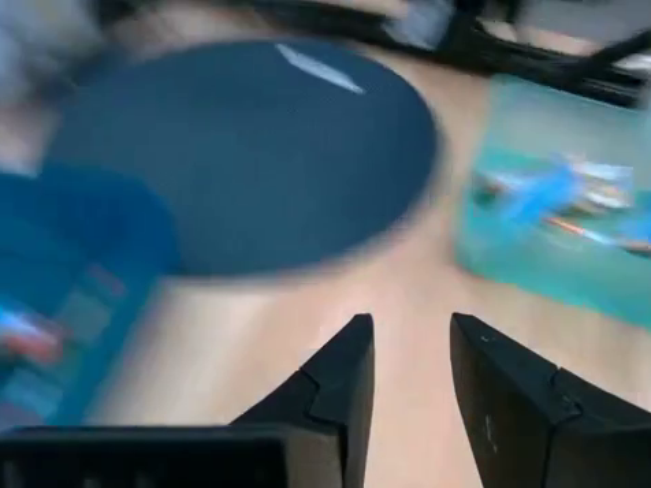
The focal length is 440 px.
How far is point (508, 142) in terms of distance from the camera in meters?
0.411

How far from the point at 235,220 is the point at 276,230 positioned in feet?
0.114

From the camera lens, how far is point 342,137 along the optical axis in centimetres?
43.1

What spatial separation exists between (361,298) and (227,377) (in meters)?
0.103

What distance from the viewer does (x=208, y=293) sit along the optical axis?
1.052 ft

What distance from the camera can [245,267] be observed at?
33.2 centimetres

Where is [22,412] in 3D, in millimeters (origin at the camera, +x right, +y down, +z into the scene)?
(-171, 95, 265)

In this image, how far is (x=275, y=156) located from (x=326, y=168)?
49mm

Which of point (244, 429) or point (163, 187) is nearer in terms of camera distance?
point (244, 429)

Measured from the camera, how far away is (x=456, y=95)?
1.585ft

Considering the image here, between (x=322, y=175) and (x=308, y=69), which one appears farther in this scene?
(x=308, y=69)

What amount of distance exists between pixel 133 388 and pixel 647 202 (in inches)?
16.78

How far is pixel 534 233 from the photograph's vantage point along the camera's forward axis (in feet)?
0.905

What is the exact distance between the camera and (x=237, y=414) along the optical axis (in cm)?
26.5

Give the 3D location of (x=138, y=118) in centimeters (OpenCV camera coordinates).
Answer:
(-18.1, -12.3, 45.0)

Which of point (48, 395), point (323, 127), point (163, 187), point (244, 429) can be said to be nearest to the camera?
point (244, 429)

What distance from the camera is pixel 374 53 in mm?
539

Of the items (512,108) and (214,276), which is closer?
(214,276)

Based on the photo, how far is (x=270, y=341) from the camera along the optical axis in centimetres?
29.6

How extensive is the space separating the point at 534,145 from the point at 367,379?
1.305 ft

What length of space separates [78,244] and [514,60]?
480 mm

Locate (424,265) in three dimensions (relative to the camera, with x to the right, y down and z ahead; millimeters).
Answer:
(76, 17, 332)

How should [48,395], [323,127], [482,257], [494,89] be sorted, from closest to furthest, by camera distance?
[48,395], [482,257], [323,127], [494,89]
